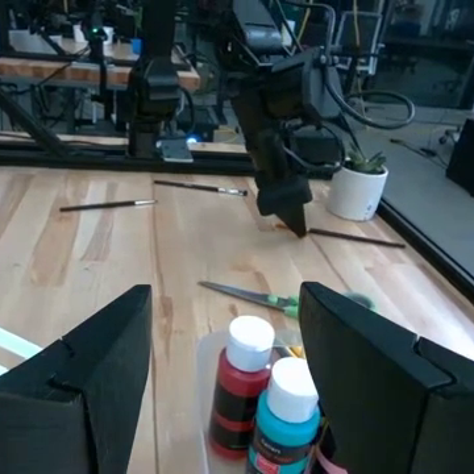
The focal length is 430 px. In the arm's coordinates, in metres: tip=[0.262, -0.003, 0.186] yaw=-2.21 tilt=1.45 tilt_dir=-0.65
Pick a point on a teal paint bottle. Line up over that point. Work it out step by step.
Teal paint bottle: pixel (289, 415)
Where the gripper would land: below the picture
Gap right in the picture ≈ 0.044 m
Gap up in the picture ≈ 0.069 m
Picture right, in the arm's axes = (cos(yaw), sin(yaw)) = (cos(-2.21), sin(-2.21)) = (-0.597, -0.803)
Picture up, in the arm's axes = (-sin(yaw), cos(yaw)) = (0.803, -0.597)
Move = gap right · picture right + gap up · picture up = 0.044 · (-0.597, -0.803) + 0.069 · (0.803, -0.597) = (0.029, -0.077) m
Goal = tip + move = (0.262, -0.003) + (0.029, -0.077) = (0.291, -0.080) m
Distance to move = √(0.029² + (-0.077)²) = 0.082 m
Lined up already (within 0.02 m)? 0.082 ≥ 0.02, so no
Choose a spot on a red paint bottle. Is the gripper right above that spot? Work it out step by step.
Red paint bottle: pixel (244, 356)
Where the gripper would land: below the picture
Gap right in the picture ≈ 0.022 m
Gap up in the picture ≈ 0.095 m
Picture right, in the arm's axes = (cos(yaw), sin(yaw)) = (cos(-2.21), sin(-2.21)) = (-0.597, -0.803)
Picture up, in the arm's axes = (-sin(yaw), cos(yaw)) = (0.803, -0.597)
Move = gap right · picture right + gap up · picture up = 0.022 · (-0.597, -0.803) + 0.095 · (0.803, -0.597) = (0.063, -0.074) m
Goal = tip + move = (0.262, -0.003) + (0.063, -0.074) = (0.325, -0.077) m
Distance to move = √(0.063² + (-0.074)²) = 0.097 m
Lined up (within 0.02 m)? 0.097 ≥ 0.02, so no
